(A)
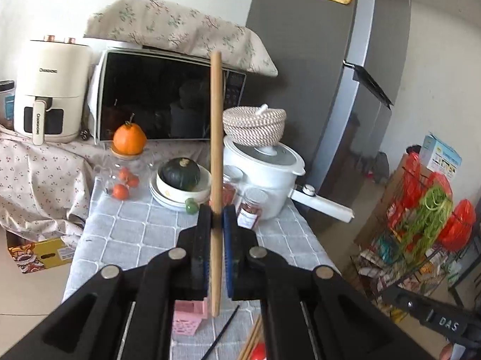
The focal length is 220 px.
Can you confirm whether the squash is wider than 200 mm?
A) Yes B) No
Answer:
B) No
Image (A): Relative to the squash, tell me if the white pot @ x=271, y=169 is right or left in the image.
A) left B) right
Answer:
B) right
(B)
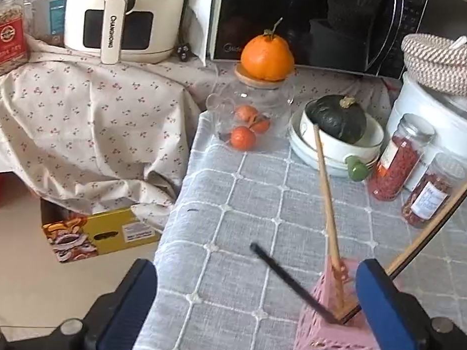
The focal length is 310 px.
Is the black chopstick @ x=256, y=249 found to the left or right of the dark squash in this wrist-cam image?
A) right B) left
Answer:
B) left
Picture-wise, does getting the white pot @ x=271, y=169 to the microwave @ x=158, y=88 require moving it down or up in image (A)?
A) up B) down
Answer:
A) up
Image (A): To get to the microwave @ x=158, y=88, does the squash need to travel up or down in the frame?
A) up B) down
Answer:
A) up
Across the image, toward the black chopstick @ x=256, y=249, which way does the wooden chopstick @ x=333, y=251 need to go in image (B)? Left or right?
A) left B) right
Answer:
A) left
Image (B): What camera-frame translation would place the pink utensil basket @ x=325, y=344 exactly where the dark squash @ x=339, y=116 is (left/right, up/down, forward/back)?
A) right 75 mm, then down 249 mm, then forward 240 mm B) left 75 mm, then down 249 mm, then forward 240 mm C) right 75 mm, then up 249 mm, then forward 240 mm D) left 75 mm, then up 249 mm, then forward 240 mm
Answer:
C) right 75 mm, then up 249 mm, then forward 240 mm
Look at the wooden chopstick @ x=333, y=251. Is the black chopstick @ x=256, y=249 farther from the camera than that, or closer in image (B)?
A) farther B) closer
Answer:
A) farther
